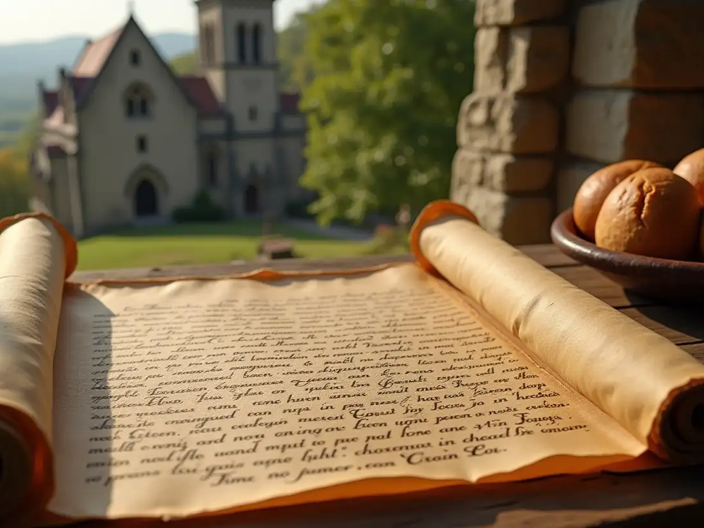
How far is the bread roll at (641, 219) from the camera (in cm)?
64.1
